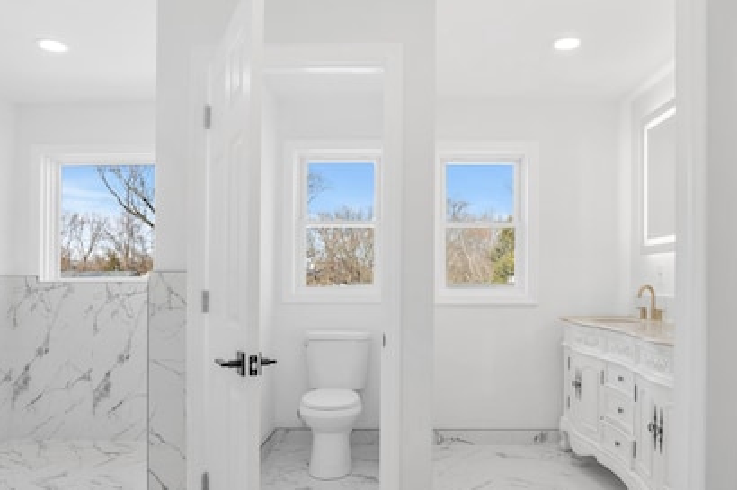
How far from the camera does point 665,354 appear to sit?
91.2 inches

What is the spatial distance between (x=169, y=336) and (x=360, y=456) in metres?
1.84

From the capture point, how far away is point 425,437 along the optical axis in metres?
2.27

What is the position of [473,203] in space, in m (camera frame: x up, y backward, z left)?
(0.30, -4.16, -0.78)

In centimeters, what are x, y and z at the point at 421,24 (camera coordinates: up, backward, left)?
(90, -237, -22)

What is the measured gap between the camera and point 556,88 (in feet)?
12.5

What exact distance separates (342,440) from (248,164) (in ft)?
6.99

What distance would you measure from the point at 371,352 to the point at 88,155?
2495 millimetres

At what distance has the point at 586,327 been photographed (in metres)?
3.34

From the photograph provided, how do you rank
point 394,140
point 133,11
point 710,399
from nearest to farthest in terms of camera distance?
point 710,399
point 394,140
point 133,11

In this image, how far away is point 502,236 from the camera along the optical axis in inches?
162

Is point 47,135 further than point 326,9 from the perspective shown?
Yes

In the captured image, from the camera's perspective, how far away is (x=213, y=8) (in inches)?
95.7

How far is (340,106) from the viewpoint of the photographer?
4.09m

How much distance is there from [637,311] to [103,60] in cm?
369

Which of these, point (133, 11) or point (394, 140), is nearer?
point (394, 140)

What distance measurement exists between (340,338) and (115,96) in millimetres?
2304

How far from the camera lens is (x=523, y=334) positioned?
3.93m

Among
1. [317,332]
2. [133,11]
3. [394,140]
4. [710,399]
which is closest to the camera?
[710,399]

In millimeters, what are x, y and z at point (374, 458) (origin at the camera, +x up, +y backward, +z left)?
(-1426, -3657, -46)

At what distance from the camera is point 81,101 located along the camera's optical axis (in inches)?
165

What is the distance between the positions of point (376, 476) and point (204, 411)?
1.40 meters

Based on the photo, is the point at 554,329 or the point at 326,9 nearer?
the point at 326,9
